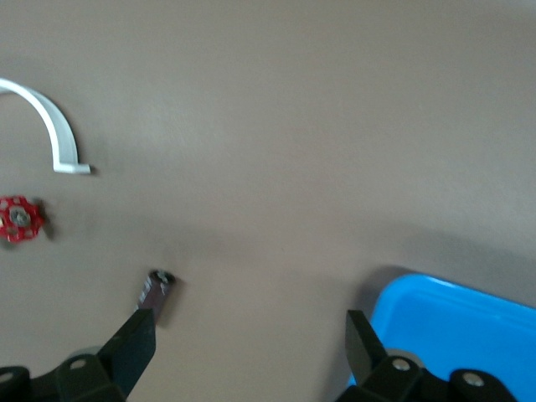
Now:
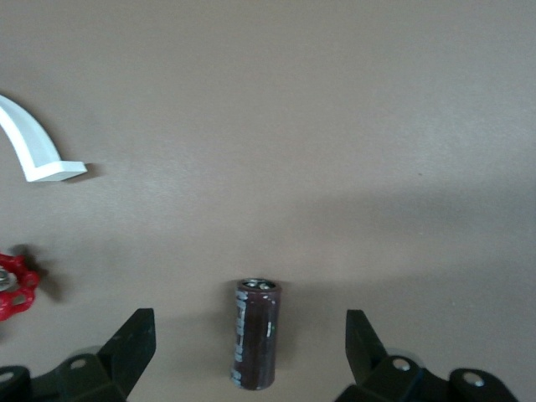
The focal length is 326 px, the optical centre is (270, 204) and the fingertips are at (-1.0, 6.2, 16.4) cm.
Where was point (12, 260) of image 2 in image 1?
[31, 207]
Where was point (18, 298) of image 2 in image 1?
[28, 231]
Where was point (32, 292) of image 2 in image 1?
[36, 230]
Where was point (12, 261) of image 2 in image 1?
[30, 208]
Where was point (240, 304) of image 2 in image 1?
[146, 284]
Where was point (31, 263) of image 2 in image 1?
[41, 212]
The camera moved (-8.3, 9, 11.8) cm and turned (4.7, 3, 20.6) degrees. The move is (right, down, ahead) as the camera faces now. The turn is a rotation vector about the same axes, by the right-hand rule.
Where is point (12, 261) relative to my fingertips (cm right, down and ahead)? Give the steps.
Same point in image 1: (30, 208)
Lens distortion: small
With the camera's turn undone = (30, 208) rotated by (-4.7, -3, -20.6) degrees = (22, 327)
Disparity in y = 327 − 261 = 66 px
Pixels from centre = 327 − 204 = 123 px
Depth = (focal length × move down − pixels from centre × move ahead) ÷ disparity = (326 × 9 − 123 × 11.8) ÷ 66 = (2934 − 1451.4) ÷ 66 = 1482.6 ÷ 66 = 22.5 cm
Right of the camera ≈ -18.1 cm
Down from the camera ≈ 4.0 cm
Offset = (right, down, depth) − fingertips = (-18.1, 4.0, 22.5) − (-1.0, 6.2, 16.4) = (-17.1, -2.2, 6.1) cm
Between the fingers? no
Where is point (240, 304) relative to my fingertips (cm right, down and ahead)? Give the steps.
Same point in image 1: (146, 284)
Lens distortion: small
With the camera's turn undone = (146, 284) rotated by (-4.7, -3, -20.6) degrees = (166, 358)
Disparity in x = 166 − 240 = -74 px
Pixels from centre = 166 − 270 = -104 px
Depth = (focal length × move right − pixels from centre × move ahead) ÷ disparity = (326 × (-8.3) − (-104) × 11.8) ÷ (-74) = (-2705.8 − (-1227.2)) ÷ (-74) = -1478.6 ÷ (-74) = 20.0 cm
Right of the camera = (x − centre x) × depth ÷ focal length = (240 − 270) × 20.0 ÷ 326 = -1.8 cm
Down from the camera = (y − centre y) × depth ÷ focal length = (304 − 204) × 20.0 ÷ 326 = 6.1 cm
Offset = (right, down, depth) − fingertips = (-1.8, 6.1, 20.0) − (-1.0, 6.2, 16.4) = (-0.8, -0.1, 3.6) cm
Between the fingers? no
